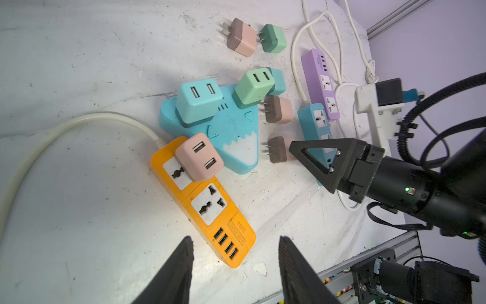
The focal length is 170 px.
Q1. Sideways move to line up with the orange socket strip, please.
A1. left: 4.1 cm

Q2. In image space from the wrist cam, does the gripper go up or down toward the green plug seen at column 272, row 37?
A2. up

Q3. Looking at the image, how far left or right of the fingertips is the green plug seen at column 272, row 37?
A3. right: 6.7 cm

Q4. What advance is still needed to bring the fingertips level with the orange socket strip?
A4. 9.3 cm

